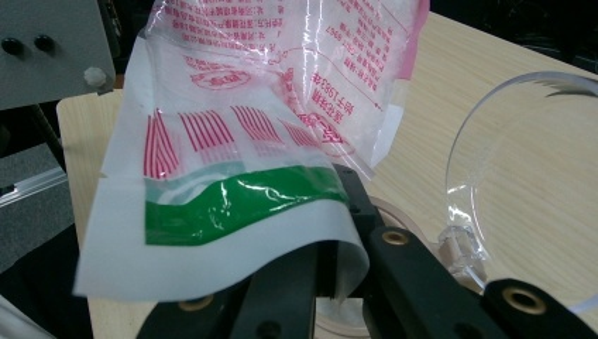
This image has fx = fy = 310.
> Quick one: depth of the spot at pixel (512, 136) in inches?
~12.8 inches
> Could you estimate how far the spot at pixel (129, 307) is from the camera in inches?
~9.1 inches
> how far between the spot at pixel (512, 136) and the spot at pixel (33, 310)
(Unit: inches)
~20.7 inches
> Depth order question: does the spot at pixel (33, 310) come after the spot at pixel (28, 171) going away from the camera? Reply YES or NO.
NO
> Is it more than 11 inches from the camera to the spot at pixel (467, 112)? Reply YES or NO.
YES
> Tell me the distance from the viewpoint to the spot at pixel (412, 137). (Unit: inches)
~13.1 inches
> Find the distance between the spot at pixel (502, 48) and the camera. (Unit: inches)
~17.4 inches
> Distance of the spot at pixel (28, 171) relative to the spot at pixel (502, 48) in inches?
~68.2 inches
